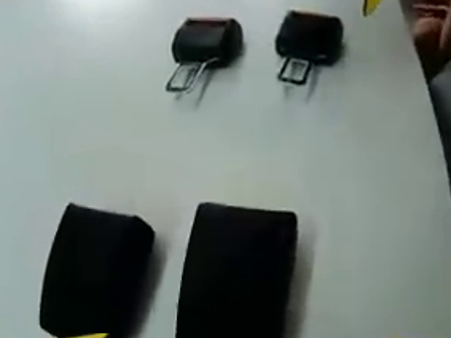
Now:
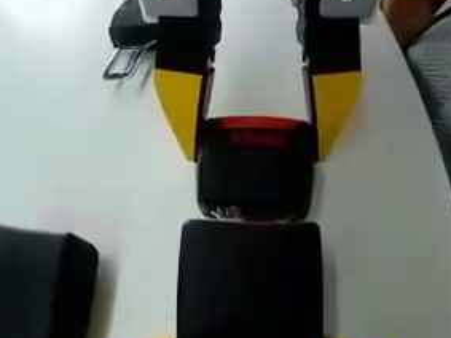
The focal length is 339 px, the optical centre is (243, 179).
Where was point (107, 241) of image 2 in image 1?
[163, 224]
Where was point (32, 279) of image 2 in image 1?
[97, 251]
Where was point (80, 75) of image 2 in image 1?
[143, 80]
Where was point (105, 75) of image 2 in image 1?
[167, 83]
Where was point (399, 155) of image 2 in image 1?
[421, 172]
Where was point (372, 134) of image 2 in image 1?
[399, 152]
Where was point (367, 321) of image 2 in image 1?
[376, 313]
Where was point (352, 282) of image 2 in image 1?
[367, 279]
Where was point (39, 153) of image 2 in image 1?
[104, 147]
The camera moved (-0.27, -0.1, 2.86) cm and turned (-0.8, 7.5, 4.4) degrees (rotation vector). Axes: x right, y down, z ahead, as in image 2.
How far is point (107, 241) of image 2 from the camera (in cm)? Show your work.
Match in image 1: (163, 224)
Lens distortion: too large to triangulate
Depth ≈ 15.4 cm
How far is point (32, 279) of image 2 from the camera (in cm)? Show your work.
Match in image 1: (97, 251)
Lens distortion: too large to triangulate
Depth ≈ 11.1 cm
